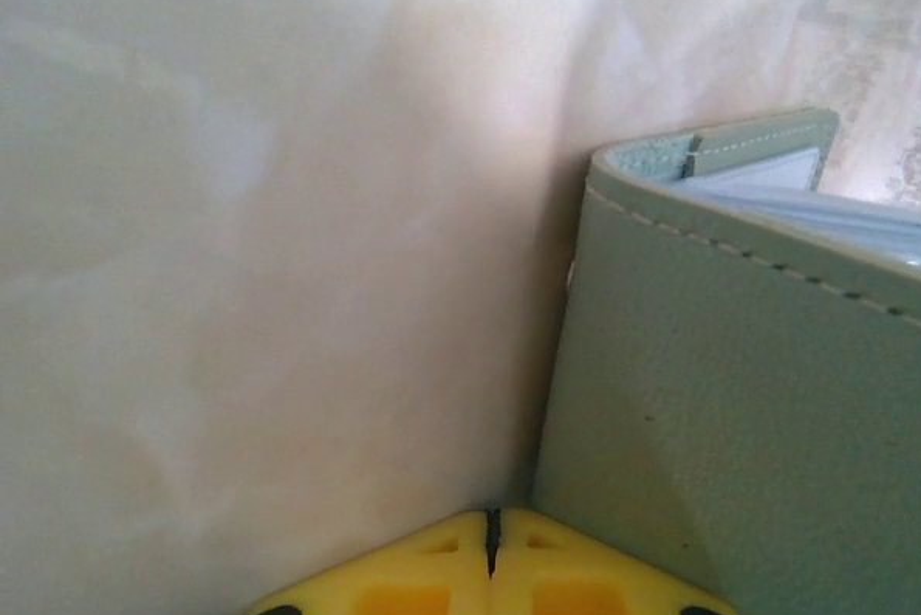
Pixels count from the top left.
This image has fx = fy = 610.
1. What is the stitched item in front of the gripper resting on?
It is resting on a pale, marbled surface.
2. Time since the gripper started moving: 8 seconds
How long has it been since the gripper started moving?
8 seconds
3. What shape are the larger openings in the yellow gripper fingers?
Roughly rectangular
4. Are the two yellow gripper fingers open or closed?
Closed
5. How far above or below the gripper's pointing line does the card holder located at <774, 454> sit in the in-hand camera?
up by 3.6 centimetres
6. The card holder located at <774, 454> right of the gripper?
yes
